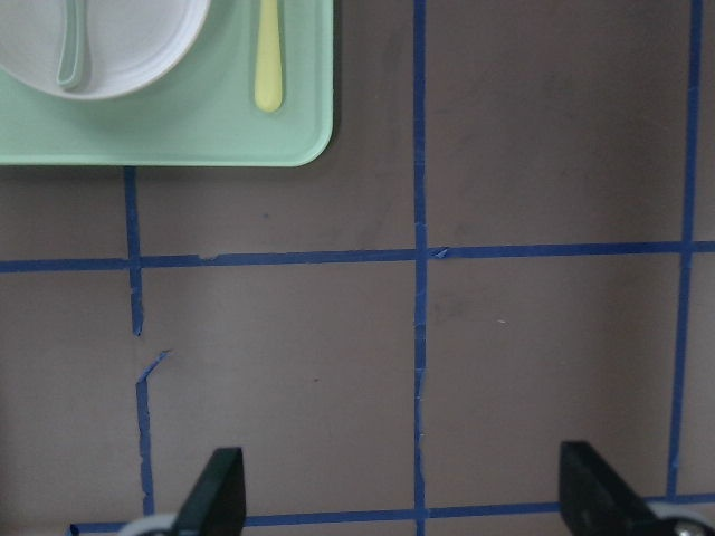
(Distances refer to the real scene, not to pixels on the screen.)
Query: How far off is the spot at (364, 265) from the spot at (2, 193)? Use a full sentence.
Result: From the spot at (2, 193) to the spot at (364, 265) it is 30.8cm.
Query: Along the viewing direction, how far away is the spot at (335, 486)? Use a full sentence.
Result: The estimated depth of the spot at (335, 486) from the camera is 47.0cm.
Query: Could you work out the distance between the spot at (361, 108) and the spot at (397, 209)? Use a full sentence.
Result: A string stretched from the spot at (361, 108) to the spot at (397, 209) would measure 9.0cm.
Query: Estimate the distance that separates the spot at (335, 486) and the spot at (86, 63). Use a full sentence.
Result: The real-world distance between the spot at (335, 486) and the spot at (86, 63) is approximately 42.0cm.
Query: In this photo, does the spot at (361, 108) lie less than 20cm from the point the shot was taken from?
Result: no
